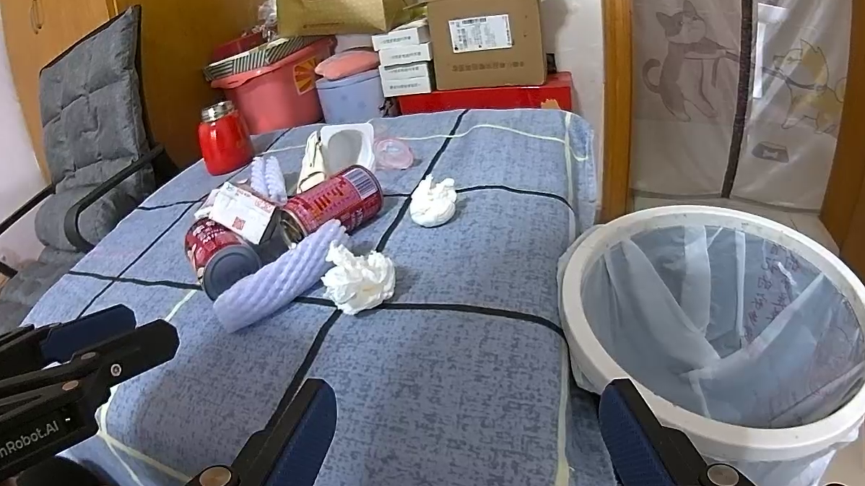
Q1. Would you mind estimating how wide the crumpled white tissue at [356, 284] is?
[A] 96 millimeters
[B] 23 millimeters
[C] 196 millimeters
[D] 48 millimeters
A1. [D]

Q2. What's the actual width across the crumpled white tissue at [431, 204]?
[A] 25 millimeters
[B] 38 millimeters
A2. [B]

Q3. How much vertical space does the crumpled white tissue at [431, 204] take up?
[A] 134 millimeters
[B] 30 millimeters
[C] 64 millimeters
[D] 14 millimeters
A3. [B]

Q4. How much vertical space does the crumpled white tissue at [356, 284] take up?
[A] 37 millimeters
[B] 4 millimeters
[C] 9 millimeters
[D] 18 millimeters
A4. [A]

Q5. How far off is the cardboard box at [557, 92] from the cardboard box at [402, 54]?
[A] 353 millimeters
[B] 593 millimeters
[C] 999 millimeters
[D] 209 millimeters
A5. [A]

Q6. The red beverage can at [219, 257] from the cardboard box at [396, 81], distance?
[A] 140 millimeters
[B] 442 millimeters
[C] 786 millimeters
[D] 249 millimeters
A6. [C]

